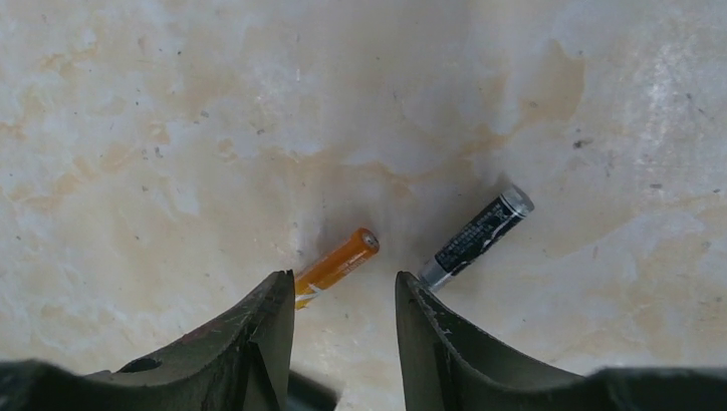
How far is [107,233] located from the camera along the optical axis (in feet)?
0.623

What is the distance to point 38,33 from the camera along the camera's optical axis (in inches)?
6.30

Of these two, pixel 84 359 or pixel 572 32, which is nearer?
pixel 572 32

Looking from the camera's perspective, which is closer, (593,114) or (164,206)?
(593,114)

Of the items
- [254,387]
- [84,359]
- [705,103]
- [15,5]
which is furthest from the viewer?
[84,359]

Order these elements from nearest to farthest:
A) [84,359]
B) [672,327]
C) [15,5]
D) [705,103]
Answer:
1. [705,103]
2. [672,327]
3. [15,5]
4. [84,359]

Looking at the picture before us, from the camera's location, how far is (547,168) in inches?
4.97

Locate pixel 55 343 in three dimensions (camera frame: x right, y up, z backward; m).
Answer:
(-0.175, -0.078, -0.237)

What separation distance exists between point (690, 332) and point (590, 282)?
0.033m

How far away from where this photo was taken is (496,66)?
0.120 metres

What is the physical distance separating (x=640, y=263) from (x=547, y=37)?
0.071 m

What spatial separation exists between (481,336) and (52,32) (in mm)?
180

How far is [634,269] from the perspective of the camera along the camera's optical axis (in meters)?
0.130

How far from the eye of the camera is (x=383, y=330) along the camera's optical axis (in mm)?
166

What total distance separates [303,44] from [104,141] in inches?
3.77

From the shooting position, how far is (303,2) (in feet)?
0.421

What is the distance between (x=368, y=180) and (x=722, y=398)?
117 millimetres

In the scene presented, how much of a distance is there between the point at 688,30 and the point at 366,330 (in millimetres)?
134

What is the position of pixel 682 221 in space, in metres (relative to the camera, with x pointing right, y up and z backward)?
(0.088, -0.004, -0.121)

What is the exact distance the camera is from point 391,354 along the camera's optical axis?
16.9 cm

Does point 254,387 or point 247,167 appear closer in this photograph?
point 254,387

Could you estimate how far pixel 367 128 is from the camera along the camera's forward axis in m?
0.137

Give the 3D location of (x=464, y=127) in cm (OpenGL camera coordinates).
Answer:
(2.9, 2.3, -12.9)
